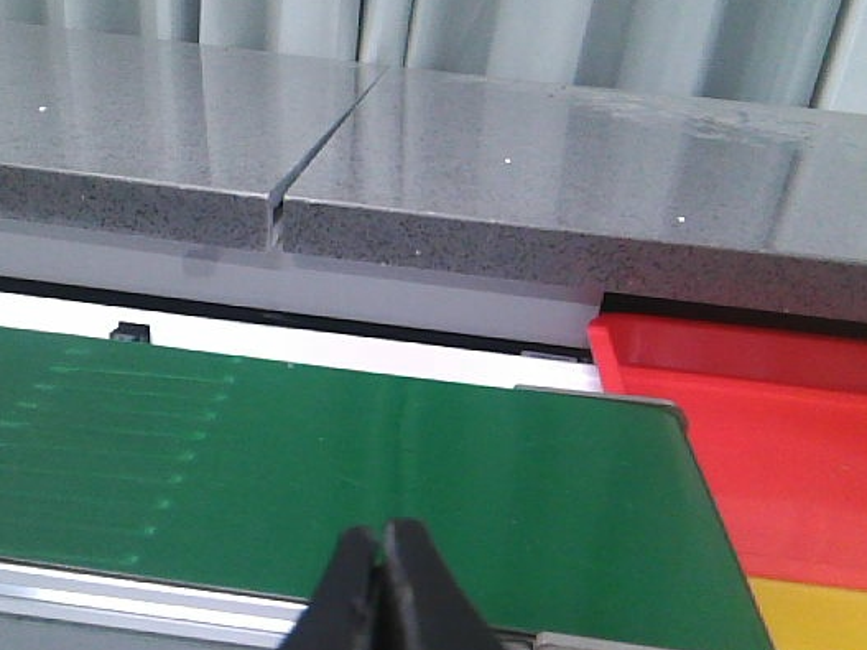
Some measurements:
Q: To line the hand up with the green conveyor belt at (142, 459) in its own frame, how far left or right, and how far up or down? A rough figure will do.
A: left 9 cm, down 7 cm
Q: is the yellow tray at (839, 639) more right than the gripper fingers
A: yes
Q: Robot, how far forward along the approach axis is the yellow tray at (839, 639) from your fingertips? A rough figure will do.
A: 17 cm
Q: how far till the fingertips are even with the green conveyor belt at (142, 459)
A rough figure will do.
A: 18 cm
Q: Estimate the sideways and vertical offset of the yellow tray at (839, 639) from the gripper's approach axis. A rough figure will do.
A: right 19 cm, down 15 cm
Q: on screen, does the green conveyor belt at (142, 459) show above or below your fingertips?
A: above
